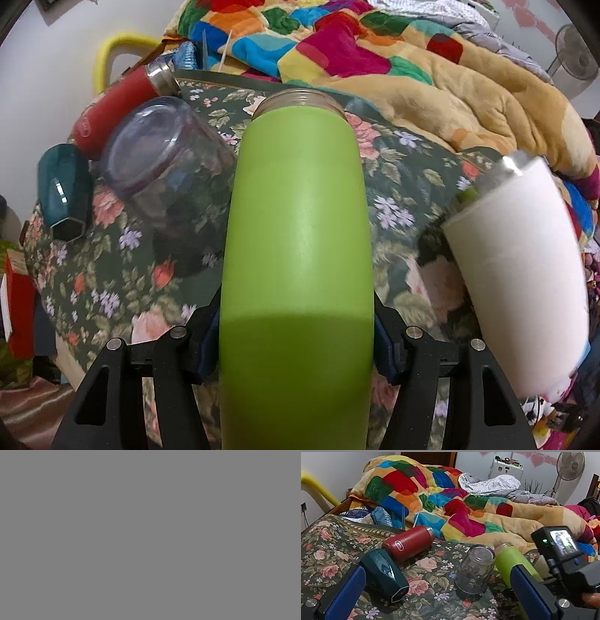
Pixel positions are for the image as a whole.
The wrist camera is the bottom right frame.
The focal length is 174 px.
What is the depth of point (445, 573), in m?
0.365
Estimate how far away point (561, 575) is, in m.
0.177
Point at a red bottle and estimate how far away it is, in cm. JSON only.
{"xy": [409, 542], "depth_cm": 36.7}
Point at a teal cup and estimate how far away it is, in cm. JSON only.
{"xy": [387, 578], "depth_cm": 27.0}
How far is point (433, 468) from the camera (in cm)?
118.2
